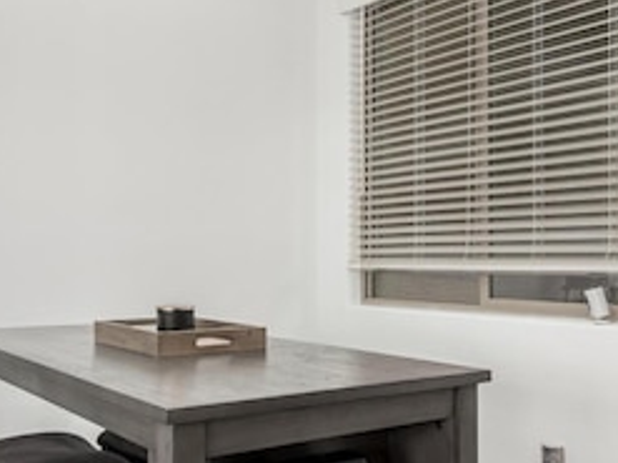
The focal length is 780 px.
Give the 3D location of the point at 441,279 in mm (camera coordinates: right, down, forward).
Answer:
(566, 211, 3405)

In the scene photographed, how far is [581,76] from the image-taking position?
9.25 feet

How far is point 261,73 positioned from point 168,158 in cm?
69

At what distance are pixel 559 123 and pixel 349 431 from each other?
70.2 inches

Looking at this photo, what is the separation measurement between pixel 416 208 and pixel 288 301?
821 millimetres

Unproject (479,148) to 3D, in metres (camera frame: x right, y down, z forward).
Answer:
(0.67, -0.32, 3.19)

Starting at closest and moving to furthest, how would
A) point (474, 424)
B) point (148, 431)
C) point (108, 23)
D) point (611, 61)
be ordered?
point (148, 431), point (474, 424), point (611, 61), point (108, 23)

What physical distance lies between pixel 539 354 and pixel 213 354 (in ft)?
4.68

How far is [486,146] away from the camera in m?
3.16

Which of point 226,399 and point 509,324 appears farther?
point 509,324

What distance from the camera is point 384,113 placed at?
3.68m

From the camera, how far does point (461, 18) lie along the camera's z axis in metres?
3.29

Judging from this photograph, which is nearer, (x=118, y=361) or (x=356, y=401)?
(x=356, y=401)

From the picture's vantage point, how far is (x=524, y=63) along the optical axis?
9.92 feet

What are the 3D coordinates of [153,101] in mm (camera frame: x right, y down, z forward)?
(-671, -554, 3369)

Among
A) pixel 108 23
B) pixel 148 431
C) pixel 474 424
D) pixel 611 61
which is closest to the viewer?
pixel 148 431

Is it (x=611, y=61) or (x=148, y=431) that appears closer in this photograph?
(x=148, y=431)

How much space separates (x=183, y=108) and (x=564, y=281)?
5.72 ft

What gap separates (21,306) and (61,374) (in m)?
1.44

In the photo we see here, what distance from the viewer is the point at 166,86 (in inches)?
134

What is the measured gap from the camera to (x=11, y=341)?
216 centimetres

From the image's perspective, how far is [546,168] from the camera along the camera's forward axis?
2.91 m

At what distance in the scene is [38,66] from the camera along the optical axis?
305cm
